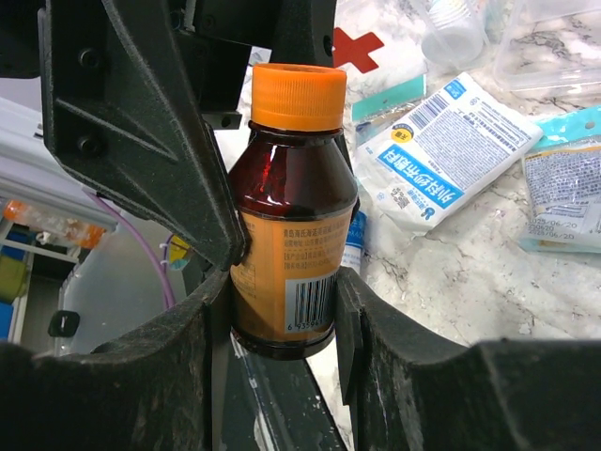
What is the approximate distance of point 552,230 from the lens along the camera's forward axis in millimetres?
205

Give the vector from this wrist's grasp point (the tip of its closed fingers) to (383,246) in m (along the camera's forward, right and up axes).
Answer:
(0.155, 0.074, 0.002)

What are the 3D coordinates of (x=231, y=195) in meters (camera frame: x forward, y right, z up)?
(0.110, -0.021, 0.009)

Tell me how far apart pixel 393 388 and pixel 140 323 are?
22.45 inches

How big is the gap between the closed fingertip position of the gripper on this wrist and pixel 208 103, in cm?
9.2

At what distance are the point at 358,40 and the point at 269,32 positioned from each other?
6.37 inches

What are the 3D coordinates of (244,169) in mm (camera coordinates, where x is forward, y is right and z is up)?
(111, -17, 17)

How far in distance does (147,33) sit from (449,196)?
8.35 inches

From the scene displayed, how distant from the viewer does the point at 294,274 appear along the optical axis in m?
0.118

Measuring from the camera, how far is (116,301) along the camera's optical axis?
25.28 inches

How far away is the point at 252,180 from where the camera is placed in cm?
10.9

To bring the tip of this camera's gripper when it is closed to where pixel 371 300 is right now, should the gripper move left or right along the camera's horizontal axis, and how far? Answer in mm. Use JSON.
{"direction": "right", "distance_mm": 26}

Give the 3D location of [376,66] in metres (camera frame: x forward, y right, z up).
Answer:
(0.326, 0.065, 0.142)

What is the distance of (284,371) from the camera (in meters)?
0.333

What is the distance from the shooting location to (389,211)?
277mm

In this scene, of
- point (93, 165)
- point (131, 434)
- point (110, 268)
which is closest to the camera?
point (131, 434)

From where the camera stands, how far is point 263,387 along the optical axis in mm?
343

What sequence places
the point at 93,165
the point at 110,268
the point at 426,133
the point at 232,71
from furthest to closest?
the point at 110,268 → the point at 426,133 → the point at 232,71 → the point at 93,165

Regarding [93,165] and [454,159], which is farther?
[454,159]

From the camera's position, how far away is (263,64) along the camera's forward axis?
10.9 centimetres

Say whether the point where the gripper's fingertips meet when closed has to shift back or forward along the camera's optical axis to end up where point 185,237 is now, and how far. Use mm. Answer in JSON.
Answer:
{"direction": "back", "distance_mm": 31}

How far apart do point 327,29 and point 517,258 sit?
0.178 meters

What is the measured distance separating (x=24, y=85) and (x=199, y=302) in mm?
691

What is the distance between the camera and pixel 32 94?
60.3cm

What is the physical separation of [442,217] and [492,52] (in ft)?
0.493

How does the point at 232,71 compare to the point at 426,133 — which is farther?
the point at 426,133
